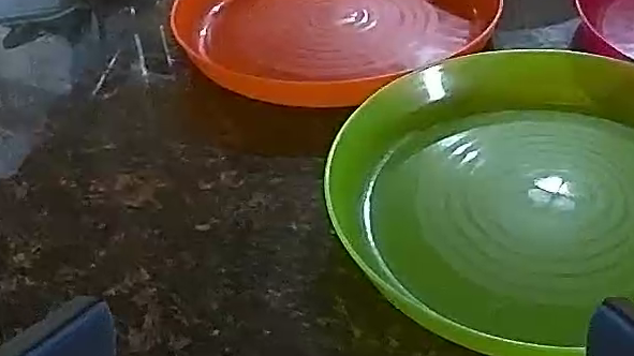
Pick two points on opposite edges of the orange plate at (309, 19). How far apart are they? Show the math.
True size ≈ 17.9 cm
Edge pixels: (171, 26), (500, 14)
Size in pixels = √((500 - 171)² + (26 - 14)²) = 329 px
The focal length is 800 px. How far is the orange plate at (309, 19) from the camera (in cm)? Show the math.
Depth = focal length · true size / size in pixels = 800 · 17.9 / 329 = 43.5 cm
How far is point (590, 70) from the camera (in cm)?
36.6
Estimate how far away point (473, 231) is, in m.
0.306
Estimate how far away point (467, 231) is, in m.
0.305
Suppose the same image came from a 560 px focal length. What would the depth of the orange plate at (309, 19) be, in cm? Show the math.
Depth = focal length · true size / size in pixels = 560 · 17.9 / 329 = 30.5 cm
